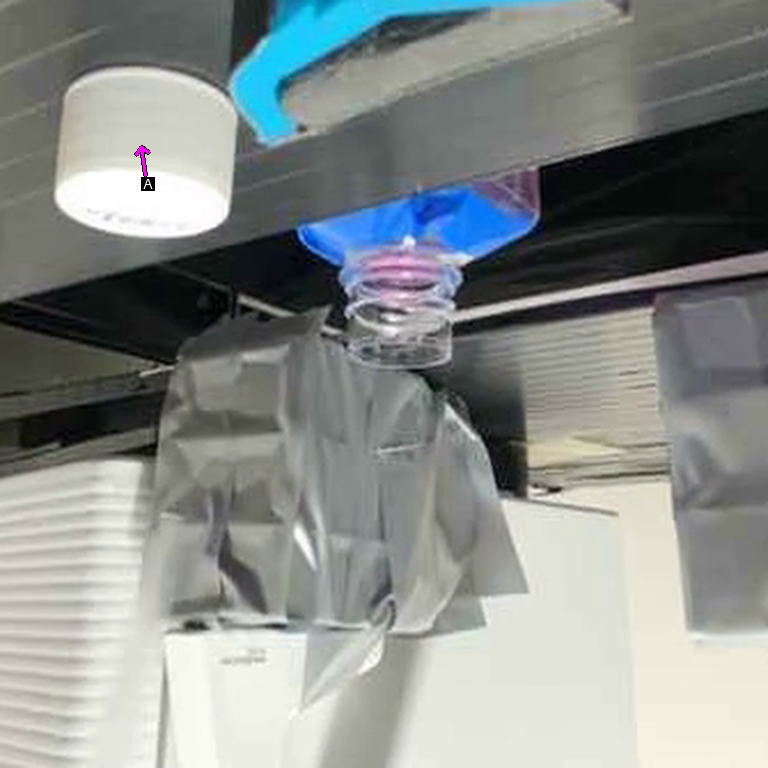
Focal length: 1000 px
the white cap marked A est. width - 38 mm
